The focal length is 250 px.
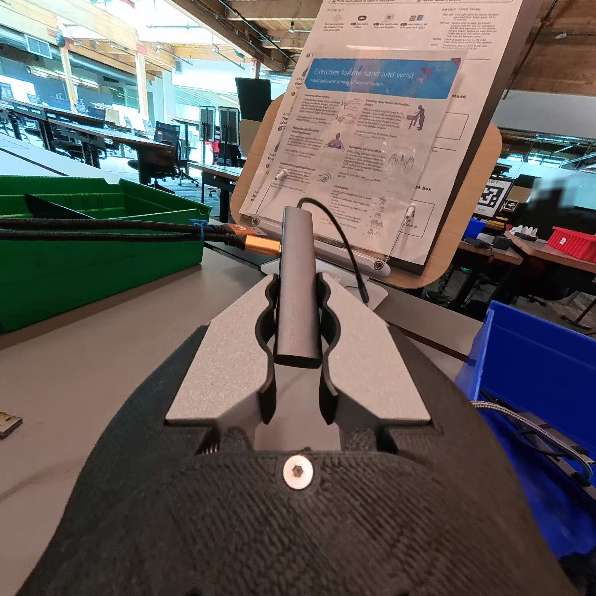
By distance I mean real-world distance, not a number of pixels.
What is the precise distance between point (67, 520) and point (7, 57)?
25.535 feet

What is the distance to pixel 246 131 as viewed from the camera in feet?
6.054

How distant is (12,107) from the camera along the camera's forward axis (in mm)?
3424

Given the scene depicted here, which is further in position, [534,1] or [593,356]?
[534,1]

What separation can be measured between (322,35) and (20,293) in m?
0.535

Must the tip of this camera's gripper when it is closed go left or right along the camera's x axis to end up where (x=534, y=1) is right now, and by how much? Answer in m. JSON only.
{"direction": "right", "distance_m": 0.303}

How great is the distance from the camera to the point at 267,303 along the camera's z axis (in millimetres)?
105

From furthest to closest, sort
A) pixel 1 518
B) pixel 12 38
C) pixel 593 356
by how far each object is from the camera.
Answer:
pixel 12 38 → pixel 593 356 → pixel 1 518

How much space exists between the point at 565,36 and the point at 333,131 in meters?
6.404

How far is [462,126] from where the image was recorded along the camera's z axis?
31.7cm

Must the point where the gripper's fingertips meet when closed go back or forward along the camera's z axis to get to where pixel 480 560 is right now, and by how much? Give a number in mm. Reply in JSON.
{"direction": "back", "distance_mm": 113}

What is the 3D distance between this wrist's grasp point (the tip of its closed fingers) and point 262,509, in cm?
12.0

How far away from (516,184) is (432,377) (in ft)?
18.498

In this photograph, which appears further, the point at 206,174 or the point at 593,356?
the point at 206,174

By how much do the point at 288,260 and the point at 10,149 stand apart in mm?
1397

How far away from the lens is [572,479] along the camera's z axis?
20.3 cm

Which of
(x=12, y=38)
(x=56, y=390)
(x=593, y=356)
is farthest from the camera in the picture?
(x=12, y=38)

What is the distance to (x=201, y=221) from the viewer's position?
0.960ft

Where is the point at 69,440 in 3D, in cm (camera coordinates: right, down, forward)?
(-15.8, 9.9, 17.3)

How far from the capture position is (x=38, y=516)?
0.138m

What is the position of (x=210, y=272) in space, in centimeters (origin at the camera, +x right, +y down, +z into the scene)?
(-15.2, -4.4, 43.3)

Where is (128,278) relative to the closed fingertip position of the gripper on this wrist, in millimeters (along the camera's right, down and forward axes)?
(-225, -11, 178)

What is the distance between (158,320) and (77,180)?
0.309 metres

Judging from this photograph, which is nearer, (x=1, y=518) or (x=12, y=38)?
(x=1, y=518)

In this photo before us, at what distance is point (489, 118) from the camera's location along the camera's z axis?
0.308m

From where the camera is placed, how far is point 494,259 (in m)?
1.552

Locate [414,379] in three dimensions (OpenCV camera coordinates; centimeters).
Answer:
(3.4, 2.4, 7.3)
